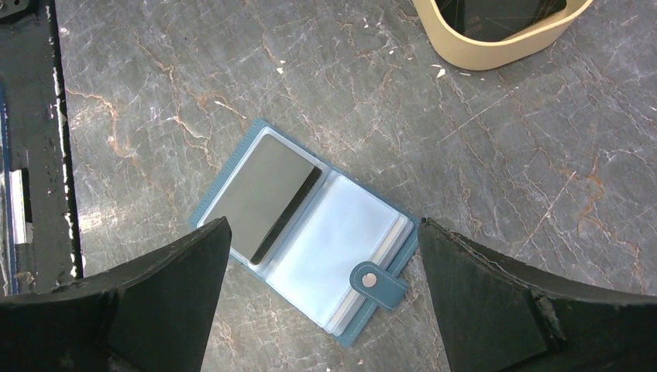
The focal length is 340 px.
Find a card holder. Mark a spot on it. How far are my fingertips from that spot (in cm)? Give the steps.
Where the fingertips would meet: at (323, 224), depth ≈ 15.0 cm
Card holder: at (343, 230), depth ≈ 23.7 cm
Ahead = object depth − fingertip depth = 23.7 − 15.0 = 8.7 cm
Right of the fingertips ≈ 1.3 cm
Down from the fingertips ≈ 1.4 cm
Distance = √(ahead² + right² + down²) = √(8.7² + 1.3² + 1.4²) = 8.9 cm
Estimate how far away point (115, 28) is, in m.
0.32
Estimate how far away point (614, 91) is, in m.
0.23
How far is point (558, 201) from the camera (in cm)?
22.9
